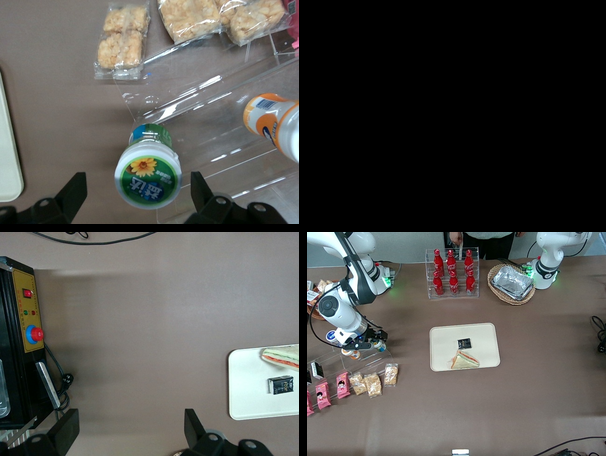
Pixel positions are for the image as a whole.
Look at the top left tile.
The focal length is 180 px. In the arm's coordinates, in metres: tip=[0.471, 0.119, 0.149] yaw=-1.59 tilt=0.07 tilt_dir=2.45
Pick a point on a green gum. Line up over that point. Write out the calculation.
Green gum: pixel (148, 175)
Where the gripper would land: (140, 174)
Offset right in the picture ≈ 0.008 m
Offset up in the picture ≈ 0.006 m
Picture right, in the arm's axes = (cos(yaw), sin(yaw)) = (cos(-1.59), sin(-1.59)) = (-0.019, -1.000)
Picture up, in the arm's axes = (-sin(yaw), cos(yaw)) = (1.000, -0.019)
Move = offset right × picture right + offset up × picture up = 0.008 × (-0.019, -1.000) + 0.006 × (1.000, -0.019) = (0.006, -0.008) m
New position = tip + move = (0.471, 0.119) + (0.006, -0.008) = (0.477, 0.111) m
Distance to move = √(0.006² + (-0.008)²) = 0.010 m
Lined up before the move (within 0.02 m)? 0.010 < 0.02, so yes
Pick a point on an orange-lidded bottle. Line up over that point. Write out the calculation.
Orange-lidded bottle: pixel (275, 123)
Where the gripper would land: (140, 174)
Offset right in the picture ≈ 0.118 m
Offset up in the picture ≈ 0.040 m
Picture right, in the arm's axes = (cos(yaw), sin(yaw)) = (cos(-1.59), sin(-1.59)) = (-0.019, -1.000)
Picture up, in the arm's axes = (-sin(yaw), cos(yaw)) = (1.000, -0.019)
Move = offset right × picture right + offset up × picture up = 0.118 × (-0.019, -1.000) + 0.040 × (1.000, -0.019) = (0.038, -0.119) m
New position = tip + move = (0.471, 0.119) + (0.038, -0.119) = (0.509, 0.000) m
Distance to move = √(0.038² + (-0.119)²) = 0.125 m
Lined up before the move (within 0.02 m)? 0.125 ≥ 0.02, so no
